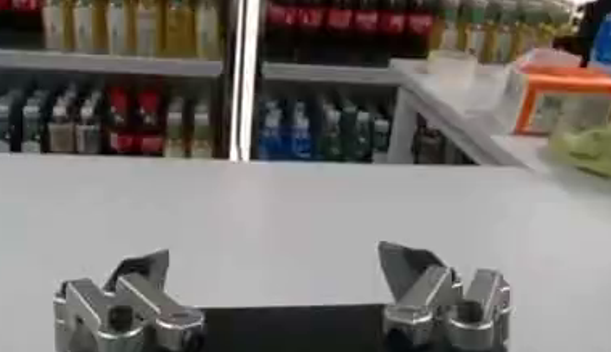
Operator: Pick the nearer of the spot at (388,179) and the spot at (288,251). Return JSON.
Robot: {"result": "spot at (288,251)"}
Operator: Straight-line distance, the spot at (10,132) to the spot at (110,13), in inches? Return JSON.
Robot: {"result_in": 15.9}
Operator: Which lies at a shorter distance from the camera: the spot at (32,198) or the spot at (76,5)? Return JSON.
Robot: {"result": "spot at (32,198)"}
Operator: Which object has the greater depth, the spot at (110,13) or the spot at (270,110)? Return JSON.
Robot: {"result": "spot at (270,110)"}
